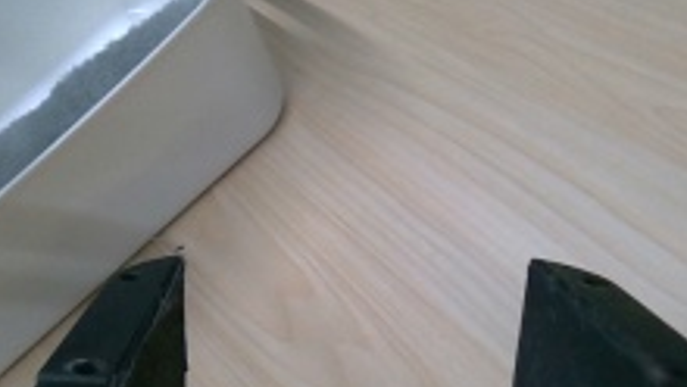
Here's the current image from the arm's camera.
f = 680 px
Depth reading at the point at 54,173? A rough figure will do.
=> 28 cm.
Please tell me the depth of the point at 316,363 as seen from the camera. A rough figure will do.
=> Close to 29 cm.
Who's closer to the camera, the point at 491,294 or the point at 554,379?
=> The nearer one is the point at 554,379.
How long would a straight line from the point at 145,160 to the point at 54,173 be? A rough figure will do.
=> approx 5 cm
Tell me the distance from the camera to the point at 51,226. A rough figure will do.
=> I'd say 29 cm.
